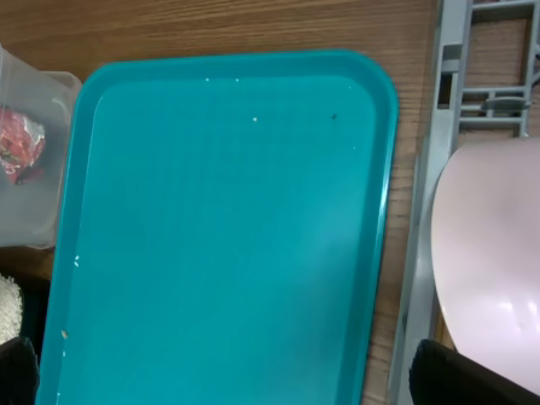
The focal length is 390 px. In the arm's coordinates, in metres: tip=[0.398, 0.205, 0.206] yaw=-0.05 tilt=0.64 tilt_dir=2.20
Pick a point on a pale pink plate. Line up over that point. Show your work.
Pale pink plate: at (528, 278)
Spot straight below the gripper: (345, 278)
Gap right in the picture ≈ 0.079 m
Gap up in the picture ≈ 0.016 m
Picture right, in the arm's axes = (cos(yaw), sin(yaw)) = (cos(-0.05), sin(-0.05)) = (0.999, -0.050)
Picture up, in the arm's axes = (-sin(yaw), cos(yaw)) = (0.050, 0.999)
Move = gap right × picture right + gap up × picture up = 0.079 × (0.999, -0.050) + 0.016 × (0.050, 0.999) = (0.080, 0.012) m
New position = tip + move = (0.398, 0.205) + (0.080, 0.012) = (0.478, 0.217) m
Length of the move = √(0.080² + 0.012²) = 0.081 m
Lined up already (within 0.02 m)? 0.081 ≥ 0.02, so no
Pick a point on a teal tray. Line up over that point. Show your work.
Teal tray: at (226, 230)
Spot straight below the gripper: (345, 278)
Gap right in the picture ≈ -0.097 m
Gap up in the picture ≈ 0.034 m
Picture right, in the arm's axes = (cos(yaw), sin(yaw)) = (cos(-0.05), sin(-0.05)) = (0.999, -0.050)
Picture up, in the arm's axes = (-sin(yaw), cos(yaw)) = (0.050, 0.999)
Move = gap right × picture right + gap up × picture up = -0.097 × (0.999, -0.050) + 0.034 × (0.050, 0.999) = (-0.095, 0.039) m
New position = tip + move = (0.398, 0.205) + (-0.095, 0.039) = (0.303, 0.244) m
Length of the move = √((-0.095)² + 0.039²) = 0.103 m
Lined up already (within 0.02 m)? 0.103 ≥ 0.02, so no
